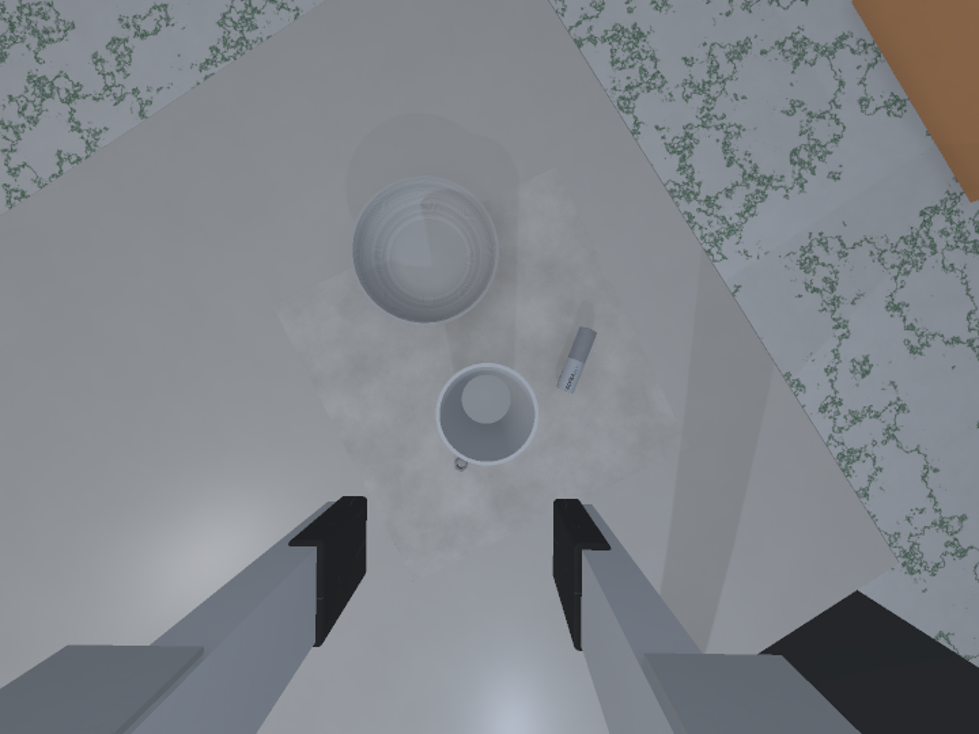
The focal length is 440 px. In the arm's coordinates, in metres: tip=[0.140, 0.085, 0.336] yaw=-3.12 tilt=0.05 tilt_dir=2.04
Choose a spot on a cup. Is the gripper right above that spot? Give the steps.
Cup: pixel (487, 413)
Spot straight below the gripper: (475, 411)
Offset right in the image ≈ 0.012 m
Offset up in the image ≈ -0.002 m
Image right, in the arm's axes = (cos(yaw), sin(yaw)) = (cos(-3.12), sin(-3.12)) = (-1.000, -0.022)
Image up, in the arm's axes = (-sin(yaw), cos(yaw)) = (0.022, -1.000)
Move = offset right × image right + offset up × image up = 0.012 × (-1.000, -0.022) + (-0.002) × (0.022, -1.000) = (-0.012, 0.002) m
Goal = tip + move = (0.140, 0.085) + (-0.012, 0.002) = (0.128, 0.087) m
Distance to move = √((-0.012)² + 0.002²) = 0.012 m
Lined up (within 0.02 m)? 0.012 < 0.02, so yes
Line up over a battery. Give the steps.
Battery: pixel (577, 359)
Spot straight below the gripper: (475, 411)
Offset right in the image ≈ 0.099 m
Offset up in the image ≈ 0.054 m
Image right, in the arm's axes = (cos(yaw), sin(yaw)) = (cos(-3.12), sin(-3.12)) = (-1.000, -0.022)
Image up, in the arm's axes = (-sin(yaw), cos(yaw)) = (0.022, -1.000)
Move = offset right × image right + offset up × image up = 0.099 × (-1.000, -0.022) + 0.054 × (0.022, -1.000) = (-0.098, -0.056) m
Goal = tip + move = (0.140, 0.085) + (-0.098, -0.056) = (0.042, 0.029) m
Distance to move = √((-0.098)² + (-0.056)²) = 0.113 m
Lined up before moving (within 0.02 m)? 0.113 ≥ 0.02, so no
